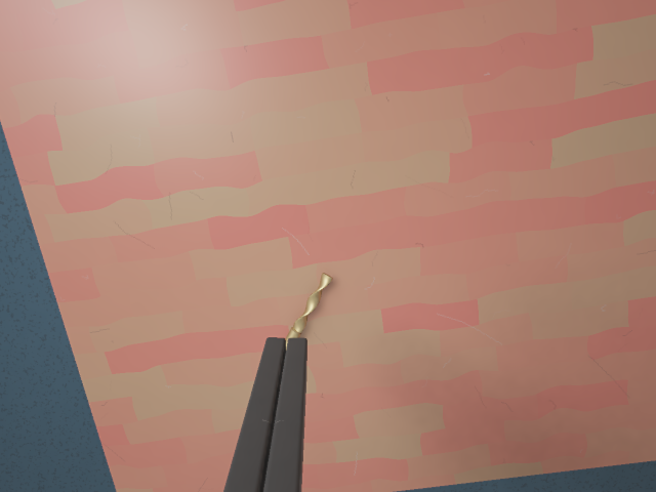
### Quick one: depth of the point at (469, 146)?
approx. 22.2 cm

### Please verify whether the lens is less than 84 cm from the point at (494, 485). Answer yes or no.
no

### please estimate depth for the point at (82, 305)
approx. 23.6 cm

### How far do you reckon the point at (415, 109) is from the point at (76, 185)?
approx. 22.2 cm

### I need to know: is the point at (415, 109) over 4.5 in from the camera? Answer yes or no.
yes

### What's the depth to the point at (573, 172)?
approx. 22.7 cm

